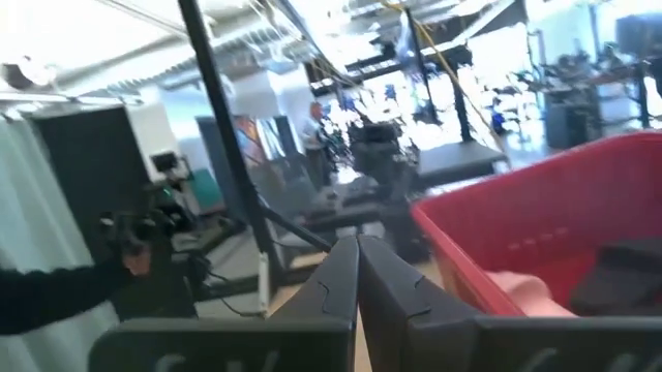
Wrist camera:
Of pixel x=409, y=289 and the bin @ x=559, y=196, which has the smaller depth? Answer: pixel x=409, y=289
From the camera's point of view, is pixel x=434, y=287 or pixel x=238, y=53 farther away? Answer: pixel x=238, y=53
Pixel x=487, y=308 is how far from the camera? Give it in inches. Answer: 11.6 inches
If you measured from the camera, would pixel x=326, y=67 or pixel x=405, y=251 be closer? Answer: pixel x=405, y=251
